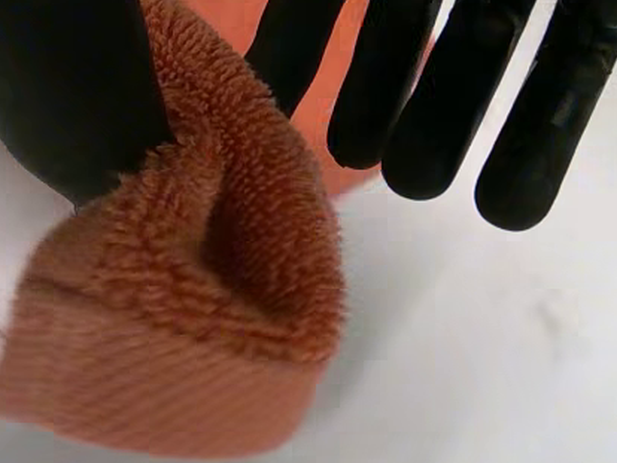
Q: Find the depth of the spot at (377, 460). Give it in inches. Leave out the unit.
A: 8.5
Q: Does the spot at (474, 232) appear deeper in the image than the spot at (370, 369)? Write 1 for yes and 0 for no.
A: 1
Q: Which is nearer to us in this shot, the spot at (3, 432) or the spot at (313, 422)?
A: spot at (3, 432)
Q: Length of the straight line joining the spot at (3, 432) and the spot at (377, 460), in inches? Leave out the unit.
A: 4.9
